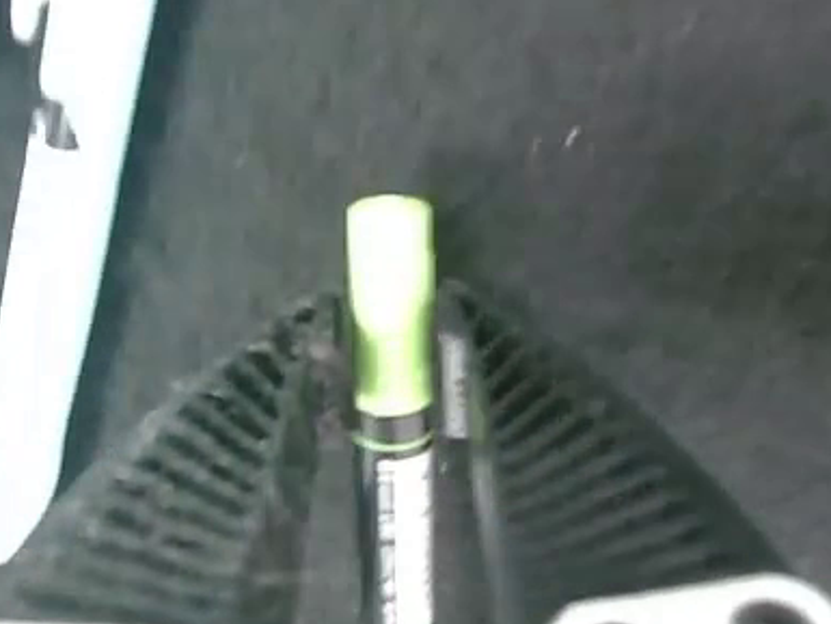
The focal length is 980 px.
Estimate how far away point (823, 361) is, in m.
0.14
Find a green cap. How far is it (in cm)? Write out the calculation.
Location: (385, 225)
Edges: (390, 195), (390, 415)
Size in the image = 415 - 195 = 220 px
Actual size: about 2.8 cm
Depth = focal length * actual size / size in the image = 980 * 2.8 / 220 = 12.5 cm
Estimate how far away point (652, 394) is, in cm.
14.4
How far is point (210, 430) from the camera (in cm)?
10.3
